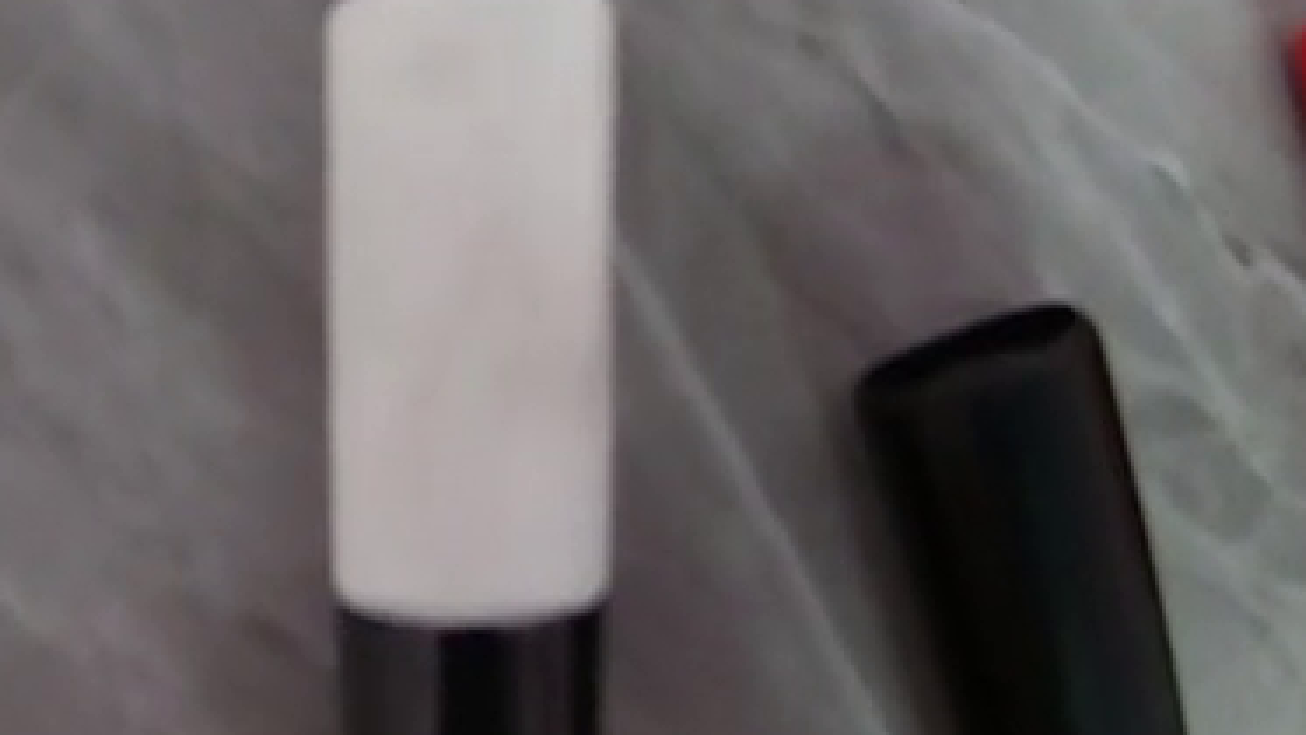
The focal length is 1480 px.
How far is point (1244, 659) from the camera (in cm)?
9.2
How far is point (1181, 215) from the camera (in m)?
0.088
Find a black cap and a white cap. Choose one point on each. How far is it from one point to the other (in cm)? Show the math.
Black cap: at (989, 421), depth ≈ 7.4 cm
White cap: at (463, 89), depth ≈ 6.9 cm
Offset in the image plane ≈ 3.2 cm
Depth offset = 7.4 - 6.9 = 0.5 cm
Straight-line distance = √(offset in the image plane² + depth offset²) = √(3.2² + 0.5²) = 3.2 cm
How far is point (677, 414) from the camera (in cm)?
8.7
